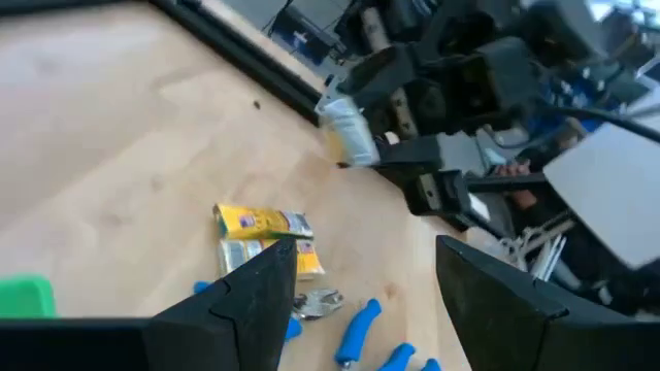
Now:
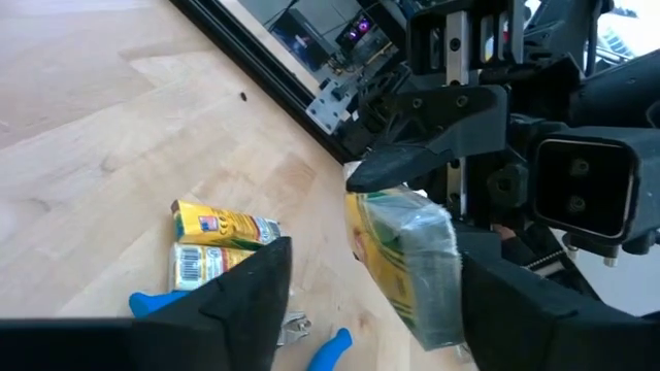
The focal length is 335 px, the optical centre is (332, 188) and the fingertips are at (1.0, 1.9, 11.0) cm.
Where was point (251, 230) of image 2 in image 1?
[281, 222]
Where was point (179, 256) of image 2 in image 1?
[226, 249]
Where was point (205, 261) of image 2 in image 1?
[248, 252]
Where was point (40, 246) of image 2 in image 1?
[119, 253]
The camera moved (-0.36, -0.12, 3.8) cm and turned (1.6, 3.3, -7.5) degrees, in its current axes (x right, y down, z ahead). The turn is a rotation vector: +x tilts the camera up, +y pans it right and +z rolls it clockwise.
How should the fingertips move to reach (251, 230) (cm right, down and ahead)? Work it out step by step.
Same point in image 1: (281, 222)
Lens distortion: small
Without the rotation = (281, 222) rotated by (-1.6, -3.3, 7.5) degrees = (256, 224)
Disparity in y = 224 - 230 = -6 px, too small to triangulate
Estimated depth ≈ 27.3 cm
Right of the camera = (x - centre x) * depth / focal length = (251 - 332) * 27.3 / 335 = -6.6 cm
Down from the camera = (y - centre y) * depth / focal length = (230 - 188) * 27.3 / 335 = 3.4 cm
Offset = (right, down, depth) - fingertips = (-6.6, 3.4, 27.3) - (1.0, 1.9, 11.0) = (-7.6, 1.5, 16.3) cm
Is that point where the fingertips would close? no
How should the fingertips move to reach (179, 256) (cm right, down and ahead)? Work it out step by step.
Same point in image 1: (226, 249)
Lens distortion: small
Without the rotation = (226, 249) rotated by (-1.6, -3.3, 7.5) degrees = (196, 244)
Disparity in x = 196 - 179 = 17 px
Pixels from centre = 196 - 332 = -136 px
Depth = (focal length * move right - pixels from centre * move ahead) / disparity = (335 * (-0.36) - (-136) * 3.8) / 17 = (-120.6 - (-516.8)) / 17 = 396.2 / 17 = 23.3 cm
Right of the camera = (x - centre x) * depth / focal length = (179 - 332) * 23.3 / 335 = -10.6 cm
Down from the camera = (y - centre y) * depth / focal length = (256 - 188) * 23.3 / 335 = 4.7 cm
Offset = (right, down, depth) - fingertips = (-10.6, 4.7, 23.3) - (1.0, 1.9, 11.0) = (-11.6, 2.8, 12.3) cm
Is that point where the fingertips would close? no
